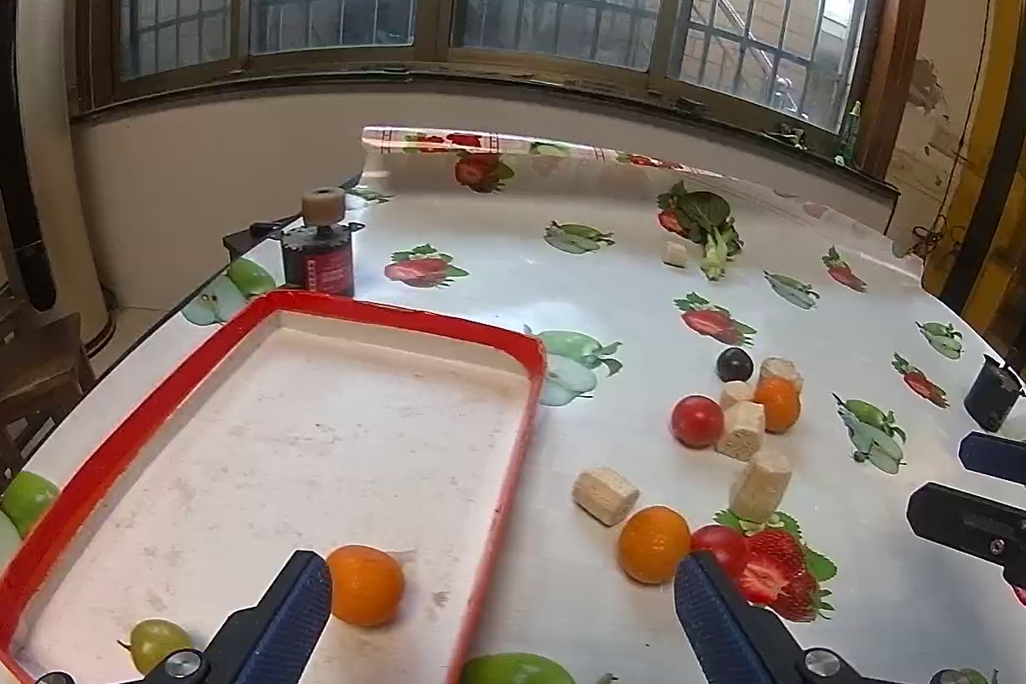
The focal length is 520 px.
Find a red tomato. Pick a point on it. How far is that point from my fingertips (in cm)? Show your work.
Where the fingertips would meet: at (500, 552), depth ≈ 13.1 cm
Red tomato: at (697, 418), depth ≈ 29.3 cm
Forward = object depth − fingertip depth = 29.3 − 13.1 = 16.2 cm
Right of the fingertips ≈ 11.7 cm
Down from the fingertips ≈ -3.5 cm
Total distance = √(forward² + right² + down²) = √(16.2² + 11.7² + (-3.5)²) = 20.3 cm
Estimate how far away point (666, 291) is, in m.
0.472
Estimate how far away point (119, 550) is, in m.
0.199
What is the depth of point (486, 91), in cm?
116.6
